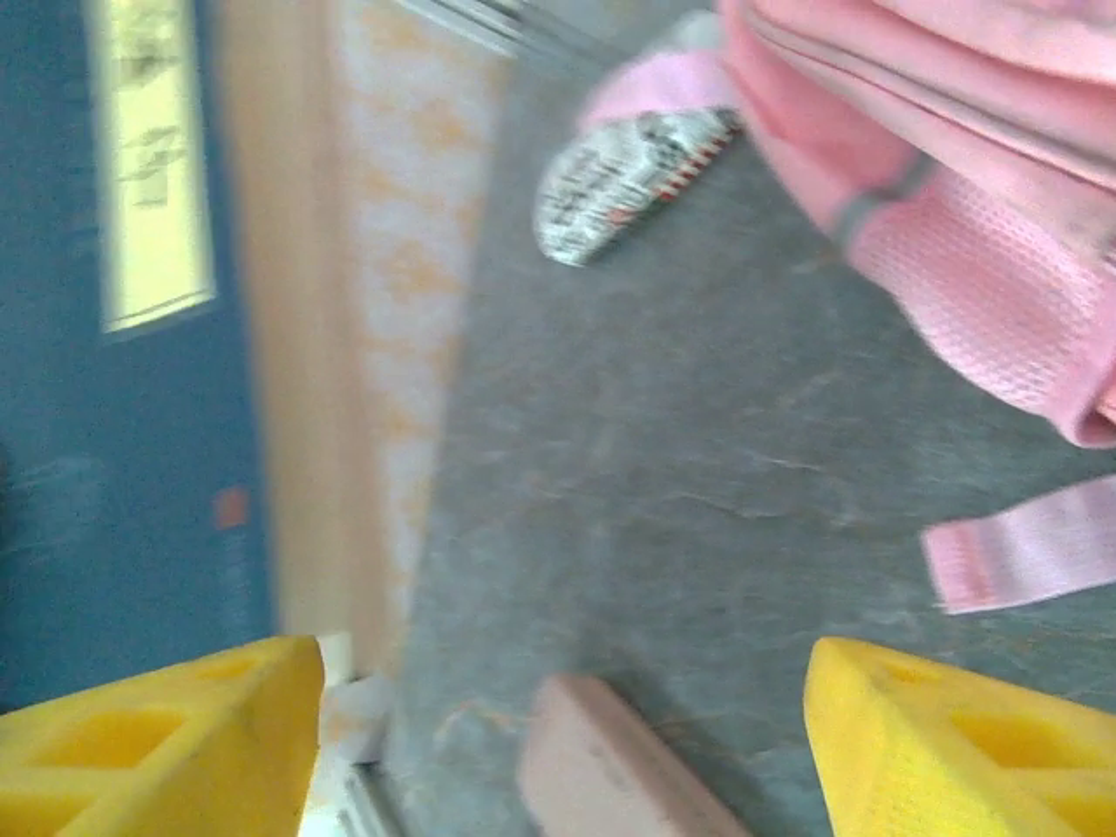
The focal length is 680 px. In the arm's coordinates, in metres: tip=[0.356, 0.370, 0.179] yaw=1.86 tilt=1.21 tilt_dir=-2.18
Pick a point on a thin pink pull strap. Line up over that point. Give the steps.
Thin pink pull strap: pixel (1048, 548)
Going straight down, the gripper lands at: (1105, 668)
Gap right in the image ≈ -0.004 m
Gap up in the image ≈ 0.030 m
Image right, in the arm's axes = (cos(yaw), sin(yaw)) = (cos(1.86), sin(1.86)) = (-0.285, 0.958)
Image up, in the arm's axes = (-sin(yaw), cos(yaw)) = (-0.958, -0.285)
Move = gap right × image right + gap up × image up = -0.004 × (-0.285, 0.958) + 0.030 × (-0.958, -0.285) = (-0.028, -0.012) m
Target = tip + move = (0.356, 0.370) + (-0.028, -0.012) = (0.328, 0.358) m
Length of the move = √((-0.028)² + (-0.012)²) = 0.030 m
Already lined up (within 0.02 m)? 0.030 ≥ 0.02, so no
